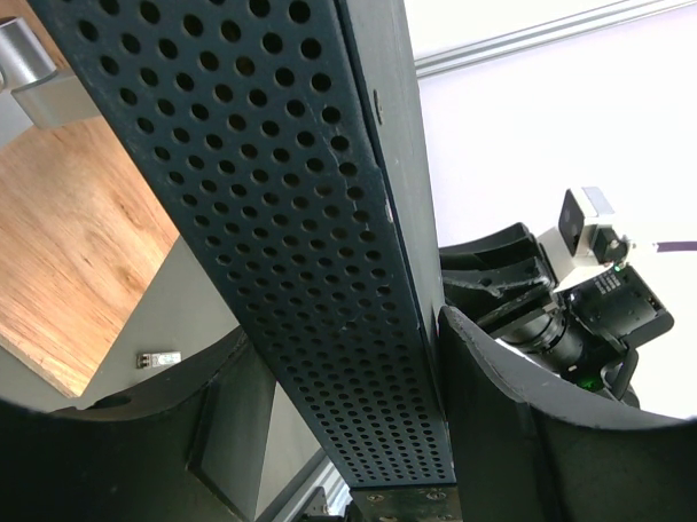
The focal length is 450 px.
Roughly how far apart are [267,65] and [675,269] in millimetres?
936

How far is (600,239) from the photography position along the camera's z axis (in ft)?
1.036

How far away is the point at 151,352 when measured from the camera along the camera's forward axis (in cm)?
45.2

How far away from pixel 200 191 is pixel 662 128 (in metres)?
0.955

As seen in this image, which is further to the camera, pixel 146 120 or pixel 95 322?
pixel 95 322

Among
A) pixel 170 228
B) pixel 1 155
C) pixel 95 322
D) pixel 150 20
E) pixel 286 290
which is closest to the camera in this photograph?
pixel 150 20

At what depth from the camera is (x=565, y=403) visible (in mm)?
69

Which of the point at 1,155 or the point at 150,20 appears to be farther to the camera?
the point at 1,155

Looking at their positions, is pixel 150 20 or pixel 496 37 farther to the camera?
pixel 496 37

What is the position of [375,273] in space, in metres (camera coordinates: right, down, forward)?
(0.006, 0.002, 0.092)

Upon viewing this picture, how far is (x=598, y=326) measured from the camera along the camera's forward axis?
375 mm

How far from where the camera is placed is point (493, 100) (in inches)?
34.51

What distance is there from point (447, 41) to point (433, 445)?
2.888ft

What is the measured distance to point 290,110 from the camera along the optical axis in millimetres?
70

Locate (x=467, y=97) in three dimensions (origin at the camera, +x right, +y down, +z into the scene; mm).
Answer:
(238, -328, 891)

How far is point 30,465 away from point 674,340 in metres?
0.973

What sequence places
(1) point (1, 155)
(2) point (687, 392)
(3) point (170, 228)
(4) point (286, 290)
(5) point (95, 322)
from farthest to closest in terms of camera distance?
(2) point (687, 392)
(3) point (170, 228)
(5) point (95, 322)
(1) point (1, 155)
(4) point (286, 290)

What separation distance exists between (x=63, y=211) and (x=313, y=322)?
0.354 m

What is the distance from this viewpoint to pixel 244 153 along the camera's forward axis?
0.076 metres

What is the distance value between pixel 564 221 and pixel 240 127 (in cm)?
33.1

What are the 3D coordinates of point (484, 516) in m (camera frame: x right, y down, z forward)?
(0.028, 0.053, 0.092)

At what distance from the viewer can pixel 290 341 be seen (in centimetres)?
11.0

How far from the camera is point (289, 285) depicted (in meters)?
0.097
